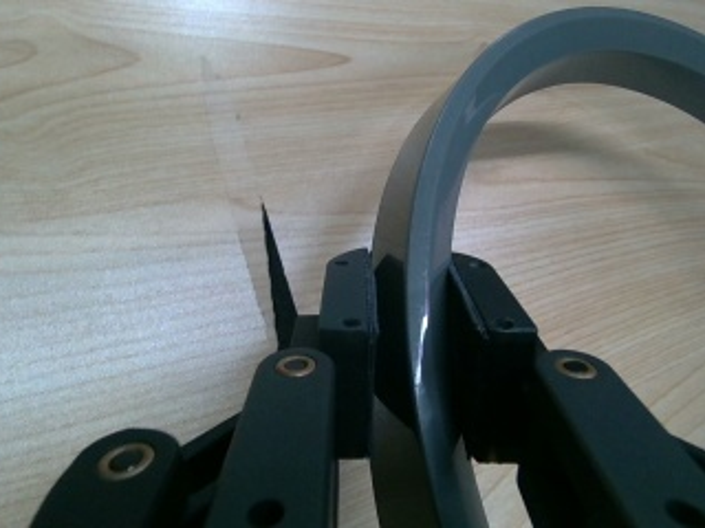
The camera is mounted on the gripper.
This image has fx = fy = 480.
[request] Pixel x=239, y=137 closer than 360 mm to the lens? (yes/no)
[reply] yes
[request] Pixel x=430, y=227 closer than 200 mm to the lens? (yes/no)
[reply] yes
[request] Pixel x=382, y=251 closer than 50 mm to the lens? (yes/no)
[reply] no
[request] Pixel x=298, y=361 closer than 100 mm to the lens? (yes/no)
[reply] yes
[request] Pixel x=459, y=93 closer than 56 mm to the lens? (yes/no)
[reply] no
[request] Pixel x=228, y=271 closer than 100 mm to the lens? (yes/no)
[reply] no
